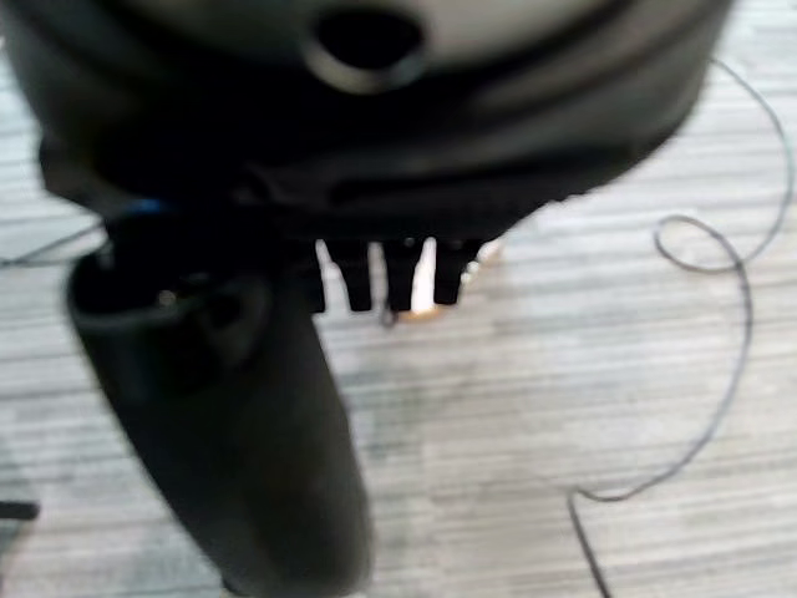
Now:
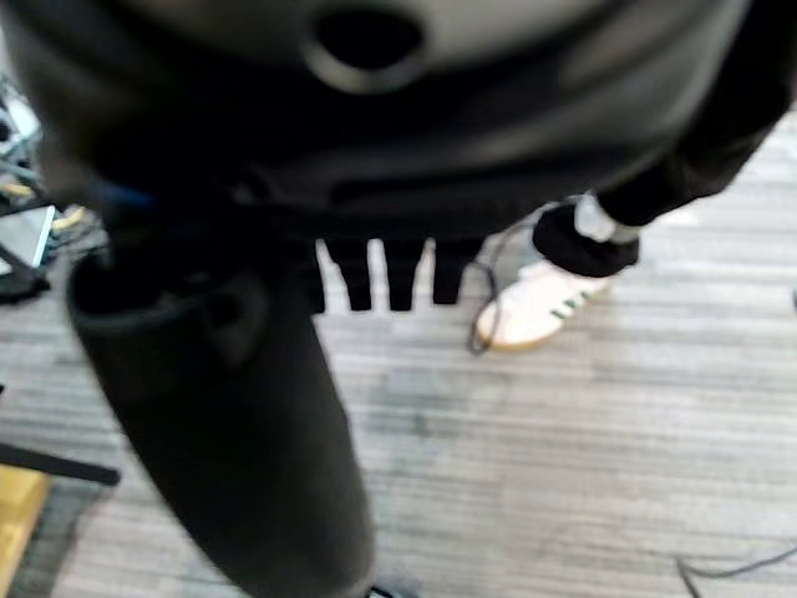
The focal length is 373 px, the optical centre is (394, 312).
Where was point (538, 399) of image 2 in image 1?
[448, 360]
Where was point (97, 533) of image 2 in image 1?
[22, 570]
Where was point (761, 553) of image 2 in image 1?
[644, 460]
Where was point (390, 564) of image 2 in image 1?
hidden
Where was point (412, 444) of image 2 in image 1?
hidden
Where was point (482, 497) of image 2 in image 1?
[406, 457]
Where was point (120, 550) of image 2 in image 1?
[50, 581]
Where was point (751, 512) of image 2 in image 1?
[632, 427]
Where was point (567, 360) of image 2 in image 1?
[470, 321]
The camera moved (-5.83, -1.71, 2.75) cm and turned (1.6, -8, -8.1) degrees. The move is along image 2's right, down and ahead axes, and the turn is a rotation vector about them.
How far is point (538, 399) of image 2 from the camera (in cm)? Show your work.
In image 1: (448, 360)
Lens distortion: small
Without the rotation = (448, 360) rotated by (-1.6, 8, 8.1) degrees = (494, 383)
Parallax in x = 494 - 538 = -44 px
Pixels from centre = 494 - 394 = 100 px
Depth = (focal length × move right - pixels from centre × move ahead) / parallax = (373 × (-5.83) - 100 × 2.75) / (-44) = (-2174.59 - 275) / (-44) = -2449.59 / (-44) = 55.7 cm
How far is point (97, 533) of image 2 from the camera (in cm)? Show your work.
In image 1: (22, 570)
Lens distortion: too large to triangulate
Depth by eye ≈ 53.6 cm
